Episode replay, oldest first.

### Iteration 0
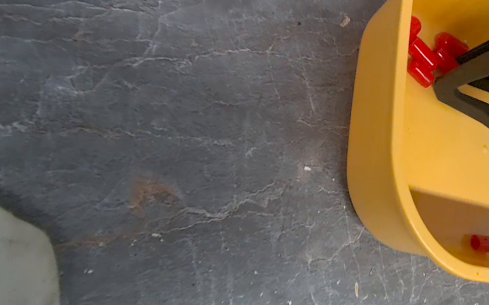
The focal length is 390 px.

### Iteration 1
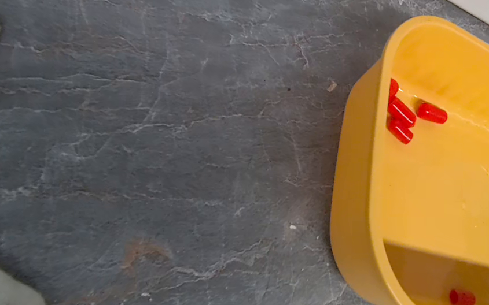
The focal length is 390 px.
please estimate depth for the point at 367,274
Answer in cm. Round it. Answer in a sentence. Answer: The z-distance from the camera to the point at 367,274 is 18 cm.
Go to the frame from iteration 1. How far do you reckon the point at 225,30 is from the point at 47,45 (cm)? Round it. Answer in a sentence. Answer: The point at 47,45 lies at a distance from the point at 225,30 of about 8 cm.
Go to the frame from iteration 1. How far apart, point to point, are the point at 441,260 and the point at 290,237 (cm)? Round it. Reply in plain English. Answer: Straight-line distance, the point at 441,260 to the point at 290,237: 11 cm.
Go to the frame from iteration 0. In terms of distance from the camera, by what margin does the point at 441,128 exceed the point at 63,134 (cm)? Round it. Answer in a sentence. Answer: The additional distance from the camera to the point at 441,128, beyond the point at 63,134, is 5 cm.
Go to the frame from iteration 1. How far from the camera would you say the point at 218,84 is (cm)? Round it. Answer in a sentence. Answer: The distance between the lens and the point at 218,84 is 23 cm.
